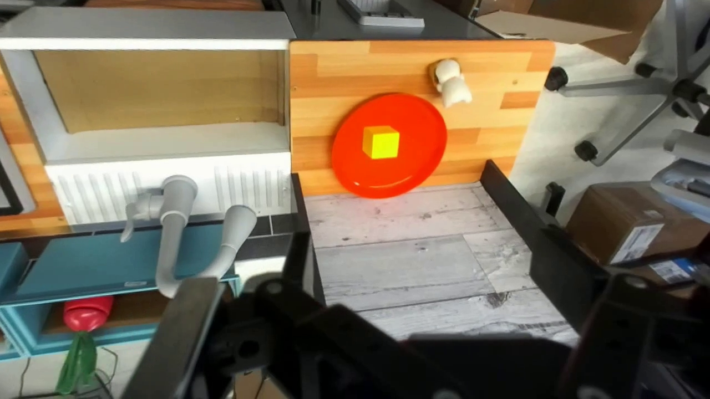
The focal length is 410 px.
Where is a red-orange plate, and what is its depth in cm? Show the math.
Pixel: (373, 178)
Opposite edges: (335, 172), (442, 118)
Size in pixels = √((442 − 335)² + (172 − 118)²) = 120 px
True size ≈ 19.1 cm
Distance = focal length × true size / size in pixels = 410 × 19.1 / 120 = 65.3 cm
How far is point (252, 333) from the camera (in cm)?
10.2
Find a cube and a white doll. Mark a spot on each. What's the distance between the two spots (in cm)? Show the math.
Cube: pixel (380, 136), depth ≈ 62.0 cm
White doll: pixel (452, 87), depth ≈ 60.4 cm
Gap in the image plane ≈ 12.6 cm
Depth gap = 62.0 − 60.4 = 1.6 cm
Total distance = √(gap in the image plane² + depth gap²) = √(12.6² + 1.6²) = 12.7 cm
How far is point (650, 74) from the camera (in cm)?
124.7
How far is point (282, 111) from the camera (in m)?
0.676
